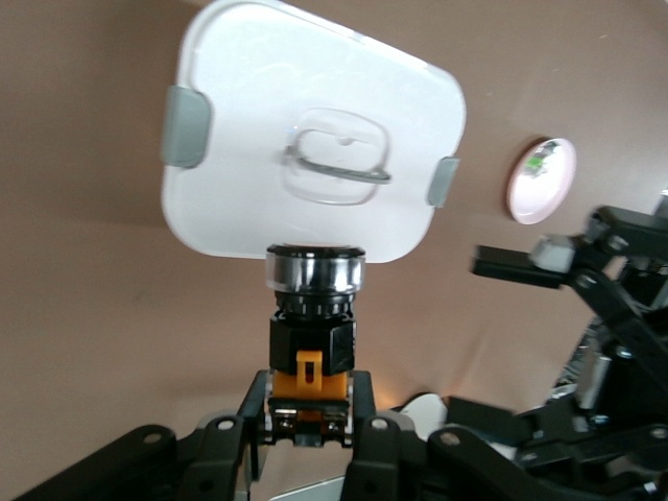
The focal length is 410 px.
In camera coordinates, the orange switch at (310, 384) has a depth of 5 inches.
Of point (69, 186) and point (622, 159), the camera is farther from point (622, 159).
The segment joining point (162, 241) and the orange switch at (310, 384) has a length of 18 inches.
In the real scene, point (589, 411) and point (451, 479) are separated by 6 inches, point to point.
